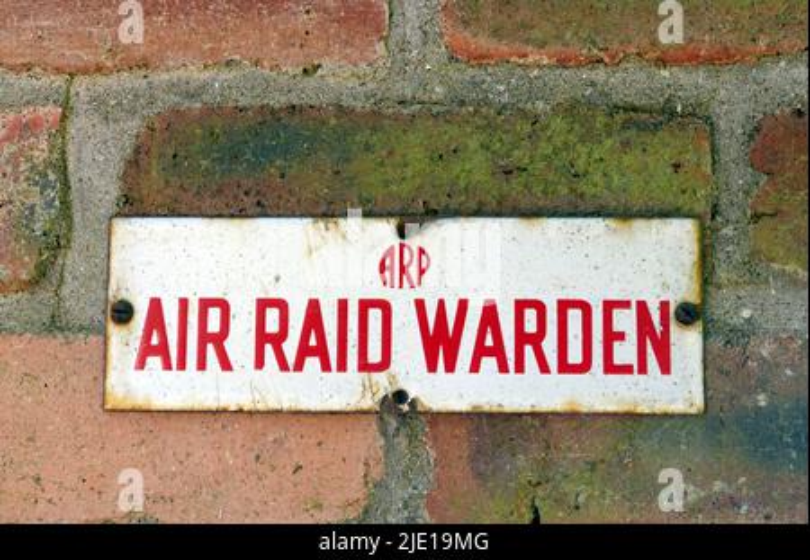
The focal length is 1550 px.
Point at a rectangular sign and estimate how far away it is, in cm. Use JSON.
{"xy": [407, 314], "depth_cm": 56.9}
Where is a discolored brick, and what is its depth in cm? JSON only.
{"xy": [418, 161], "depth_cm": 57.8}
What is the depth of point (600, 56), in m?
0.581
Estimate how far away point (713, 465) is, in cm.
56.8
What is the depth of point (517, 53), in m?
0.583
